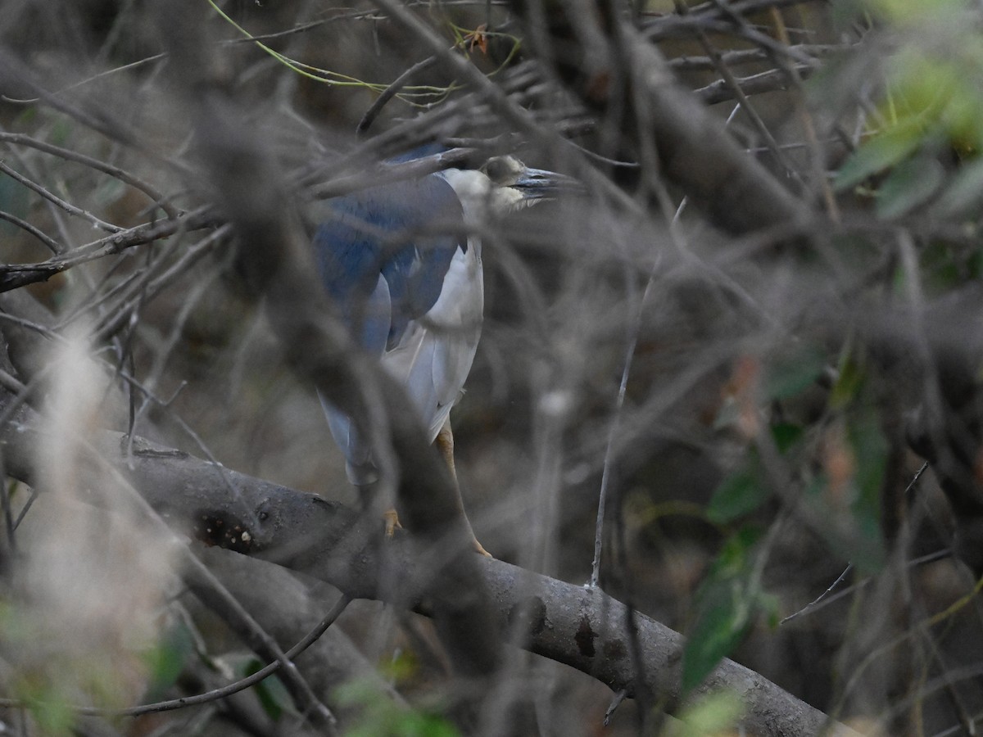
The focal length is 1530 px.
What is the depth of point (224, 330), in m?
2.028
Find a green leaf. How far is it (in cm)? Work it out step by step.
Location: (722, 609)
Edge pixels: (688, 692), (751, 526)
Apparent span = sqrt((751 - 688)^2 + (692 - 526)^2) = 178 px
Physical span ≈ 11.8 cm
Depth = focal length * physical span / apparent span = 1530 * 11.8 / 178 = 101.4 cm
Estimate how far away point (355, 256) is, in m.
1.465
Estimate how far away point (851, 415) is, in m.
1.019
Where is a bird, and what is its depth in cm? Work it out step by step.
Location: (418, 286)
Edge pixels: (388, 534), (447, 168)
Apparent span = sqrt((447 - 388)^2 + (534 - 168)^2) = 371 px
Physical span ≈ 35.1 cm
Depth = focal length * physical span / apparent span = 1530 * 35.1 / 371 = 144.8 cm
